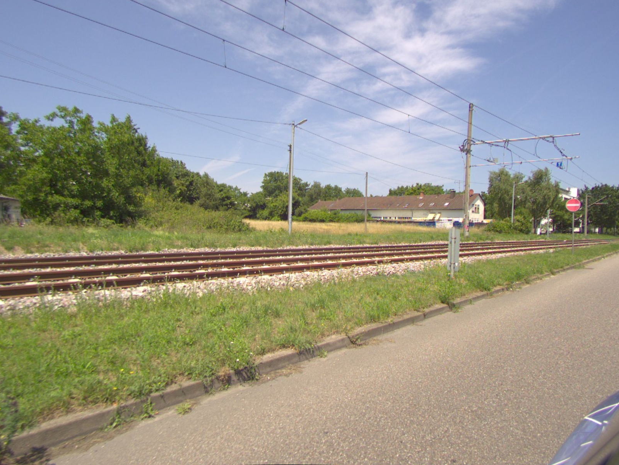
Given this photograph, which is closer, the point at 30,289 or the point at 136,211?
the point at 30,289

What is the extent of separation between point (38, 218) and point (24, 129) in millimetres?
6338

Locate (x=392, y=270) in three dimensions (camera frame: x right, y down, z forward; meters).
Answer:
(2.05, 0.91, 9.63)

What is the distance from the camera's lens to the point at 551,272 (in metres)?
12.9

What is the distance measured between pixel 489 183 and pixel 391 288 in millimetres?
82620

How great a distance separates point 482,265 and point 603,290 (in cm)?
310

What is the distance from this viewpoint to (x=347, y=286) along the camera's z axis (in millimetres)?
7452

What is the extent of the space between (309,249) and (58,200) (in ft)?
60.1

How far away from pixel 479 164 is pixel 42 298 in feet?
104

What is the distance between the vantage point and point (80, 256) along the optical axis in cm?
1015

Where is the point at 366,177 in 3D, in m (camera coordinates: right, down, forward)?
(6.15, -5.78, 42.24)

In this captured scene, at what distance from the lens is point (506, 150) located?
29.7 meters

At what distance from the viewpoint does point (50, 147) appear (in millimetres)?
23466

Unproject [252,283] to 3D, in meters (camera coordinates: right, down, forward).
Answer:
(-0.99, 0.83, 6.52)

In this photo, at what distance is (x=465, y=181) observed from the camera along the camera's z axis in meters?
31.7

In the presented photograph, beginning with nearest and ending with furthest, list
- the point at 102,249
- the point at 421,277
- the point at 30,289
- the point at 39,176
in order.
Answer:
the point at 30,289, the point at 421,277, the point at 102,249, the point at 39,176

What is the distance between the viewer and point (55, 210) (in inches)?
981

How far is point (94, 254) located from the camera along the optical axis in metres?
10.4

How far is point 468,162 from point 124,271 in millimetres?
29642

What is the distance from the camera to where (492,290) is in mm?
9061

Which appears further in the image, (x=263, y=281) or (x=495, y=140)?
(x=495, y=140)

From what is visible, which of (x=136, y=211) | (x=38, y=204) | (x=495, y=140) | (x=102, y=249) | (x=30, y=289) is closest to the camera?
(x=30, y=289)

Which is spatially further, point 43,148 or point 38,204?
point 38,204
